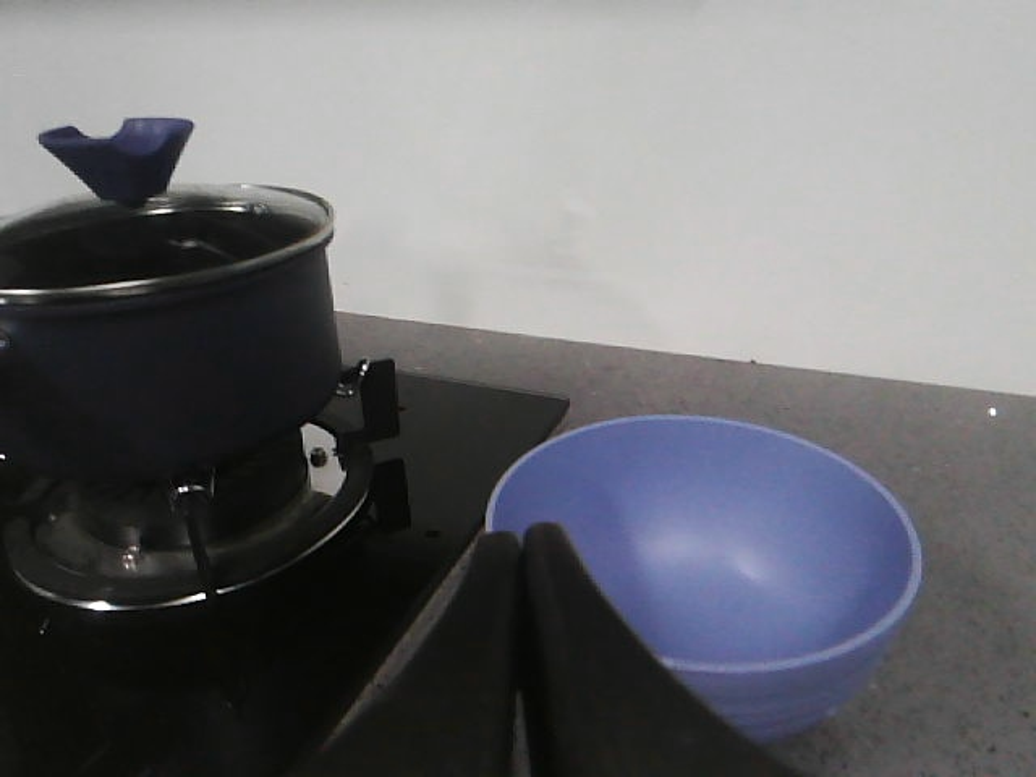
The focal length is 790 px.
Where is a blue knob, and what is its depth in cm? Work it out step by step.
Location: (127, 165)
Edge pixels: (116, 131), (116, 201)
Span in pixels = 201 - 131 = 70 px
True span ≈ 3.0 cm
Depth = focal length · true span / span in pixels = 790 · 3.0 / 70 = 33.9 cm
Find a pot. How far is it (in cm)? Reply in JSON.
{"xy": [170, 340], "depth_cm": 30.8}
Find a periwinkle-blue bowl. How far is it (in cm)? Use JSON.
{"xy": [761, 562], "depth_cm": 34.2}
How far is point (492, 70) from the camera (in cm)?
56.0
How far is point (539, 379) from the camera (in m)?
0.55
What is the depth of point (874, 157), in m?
0.50
